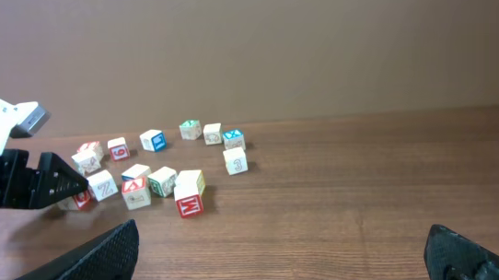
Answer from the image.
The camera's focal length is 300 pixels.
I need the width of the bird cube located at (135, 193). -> 3.3 cm
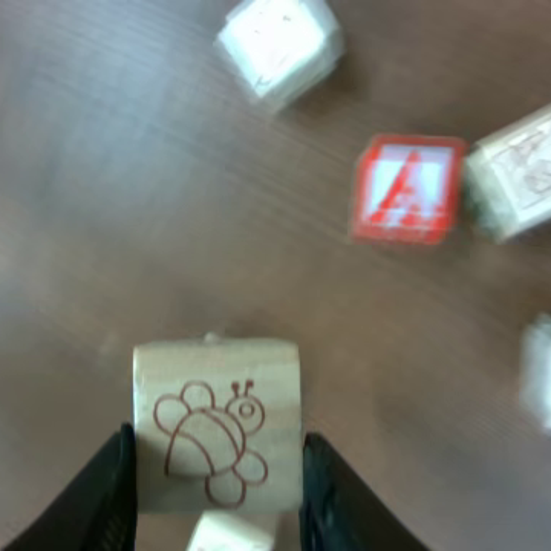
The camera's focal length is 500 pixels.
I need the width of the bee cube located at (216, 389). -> 3.0 cm
